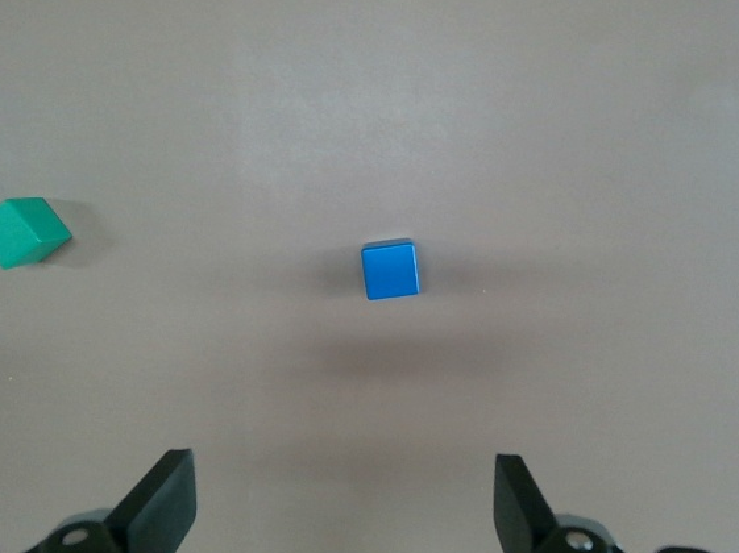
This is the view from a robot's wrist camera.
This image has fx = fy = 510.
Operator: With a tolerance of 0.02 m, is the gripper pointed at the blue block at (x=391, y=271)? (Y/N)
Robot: N.
